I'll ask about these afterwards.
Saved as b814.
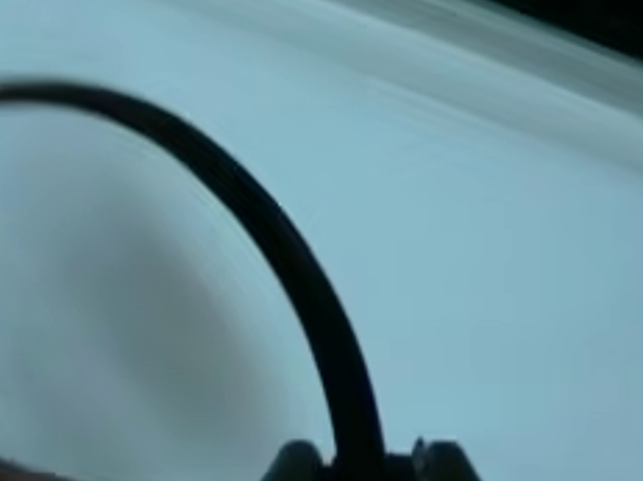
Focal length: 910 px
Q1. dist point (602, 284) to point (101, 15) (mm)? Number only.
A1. 253

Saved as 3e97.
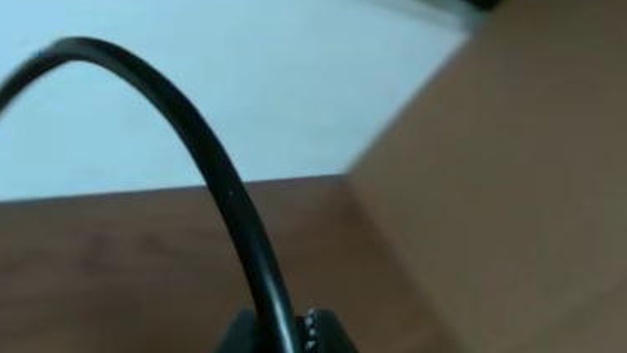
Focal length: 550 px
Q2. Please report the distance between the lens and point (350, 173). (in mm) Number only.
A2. 1041

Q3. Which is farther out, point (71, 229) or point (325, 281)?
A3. point (325, 281)

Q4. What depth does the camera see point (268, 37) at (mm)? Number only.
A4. 610

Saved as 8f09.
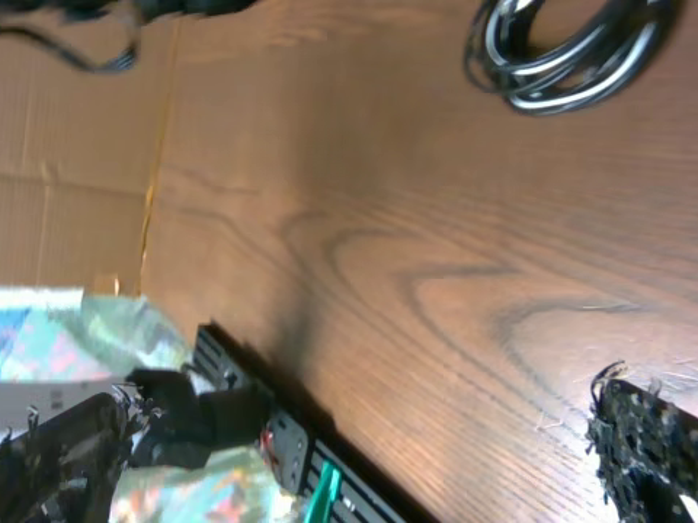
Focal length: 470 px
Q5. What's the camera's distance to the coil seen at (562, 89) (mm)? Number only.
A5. 288

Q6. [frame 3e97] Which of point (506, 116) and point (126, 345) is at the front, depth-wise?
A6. point (126, 345)

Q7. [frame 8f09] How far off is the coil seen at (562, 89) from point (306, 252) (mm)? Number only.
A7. 300

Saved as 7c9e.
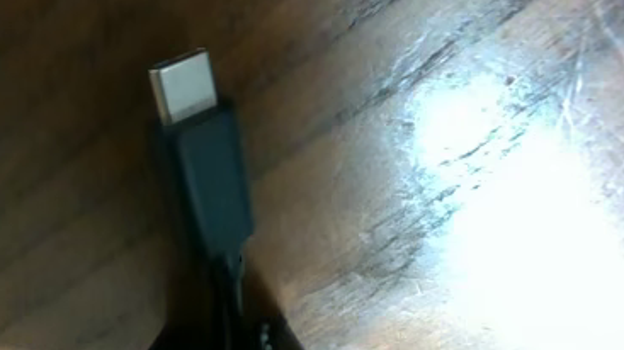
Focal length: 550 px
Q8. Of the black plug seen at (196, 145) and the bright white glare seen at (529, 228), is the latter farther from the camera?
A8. yes

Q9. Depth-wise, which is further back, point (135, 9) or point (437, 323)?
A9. point (437, 323)

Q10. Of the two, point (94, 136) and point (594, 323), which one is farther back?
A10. point (594, 323)

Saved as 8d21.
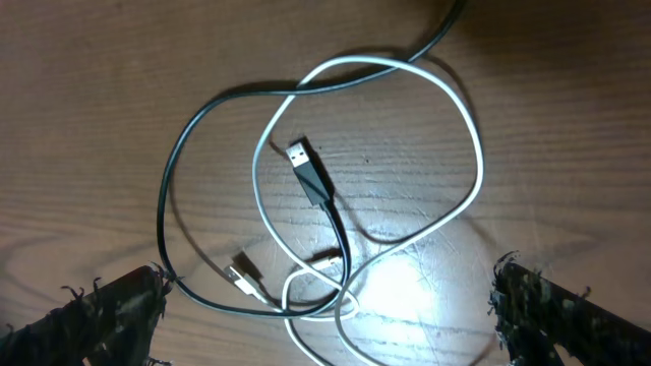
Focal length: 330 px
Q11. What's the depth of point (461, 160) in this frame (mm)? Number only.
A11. 181

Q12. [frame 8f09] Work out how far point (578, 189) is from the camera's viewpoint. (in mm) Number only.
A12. 289

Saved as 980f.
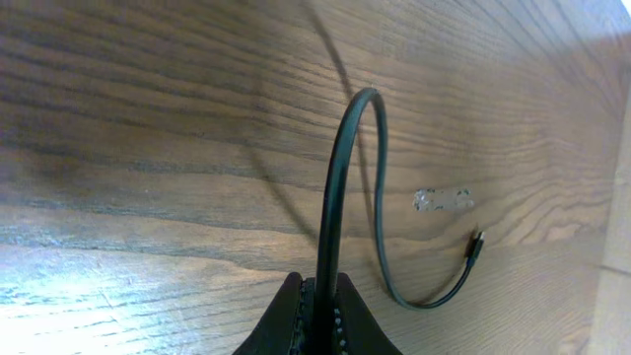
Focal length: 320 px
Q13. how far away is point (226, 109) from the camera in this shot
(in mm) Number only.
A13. 143

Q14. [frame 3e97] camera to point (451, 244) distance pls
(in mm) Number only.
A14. 923

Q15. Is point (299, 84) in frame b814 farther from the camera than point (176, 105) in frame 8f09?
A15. no

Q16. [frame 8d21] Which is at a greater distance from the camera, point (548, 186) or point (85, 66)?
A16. point (85, 66)

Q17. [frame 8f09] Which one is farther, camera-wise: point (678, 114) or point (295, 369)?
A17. point (295, 369)

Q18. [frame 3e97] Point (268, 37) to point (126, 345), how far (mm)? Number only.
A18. 365

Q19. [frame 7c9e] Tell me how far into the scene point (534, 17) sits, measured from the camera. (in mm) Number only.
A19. 72

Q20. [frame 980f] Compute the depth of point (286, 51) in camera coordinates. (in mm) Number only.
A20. 157

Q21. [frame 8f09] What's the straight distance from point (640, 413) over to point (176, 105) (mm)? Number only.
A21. 912

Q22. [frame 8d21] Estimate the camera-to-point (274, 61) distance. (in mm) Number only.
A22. 193

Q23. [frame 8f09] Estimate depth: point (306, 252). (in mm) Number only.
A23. 510

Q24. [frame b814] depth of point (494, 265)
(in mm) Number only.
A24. 420

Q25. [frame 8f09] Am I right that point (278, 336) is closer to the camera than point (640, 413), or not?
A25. no

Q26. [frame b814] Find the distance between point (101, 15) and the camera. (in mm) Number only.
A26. 370

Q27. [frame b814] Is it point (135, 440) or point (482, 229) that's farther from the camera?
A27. point (135, 440)

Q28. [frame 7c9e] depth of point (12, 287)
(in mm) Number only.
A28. 83

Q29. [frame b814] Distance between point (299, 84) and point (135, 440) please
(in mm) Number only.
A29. 270

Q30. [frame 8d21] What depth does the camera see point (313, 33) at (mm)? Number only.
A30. 183

